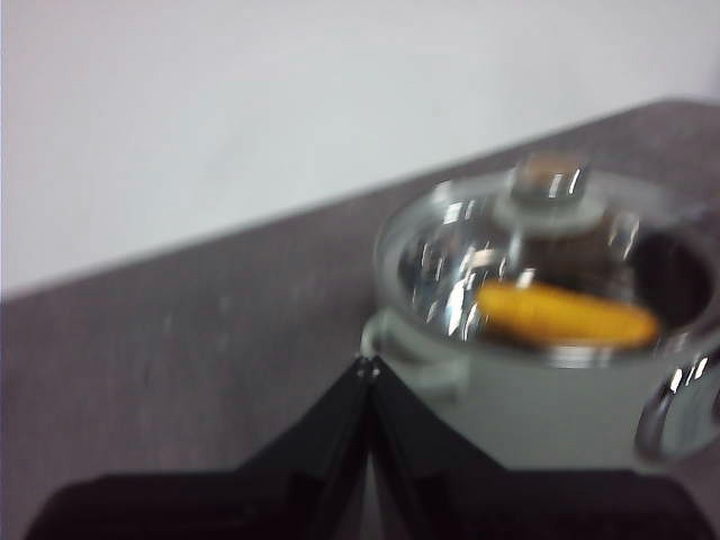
the surface at <665, 321> camera depth:
15.6 inches.
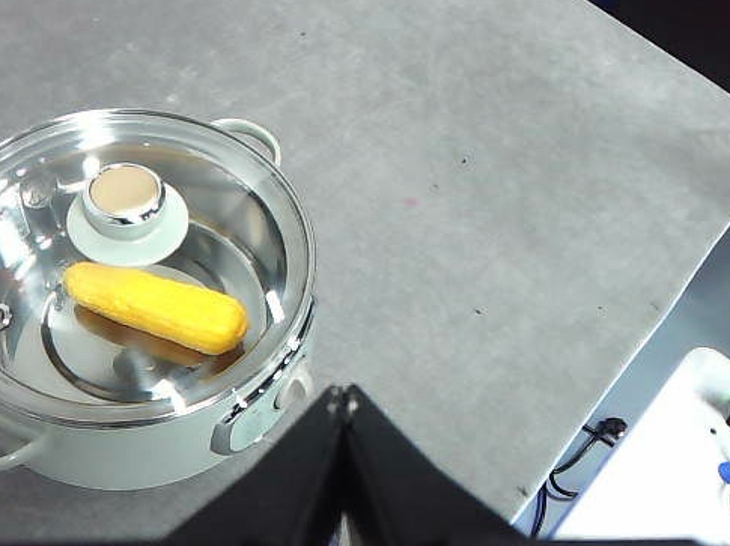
the surface at <346, 220> camera depth:
25.9 inches.
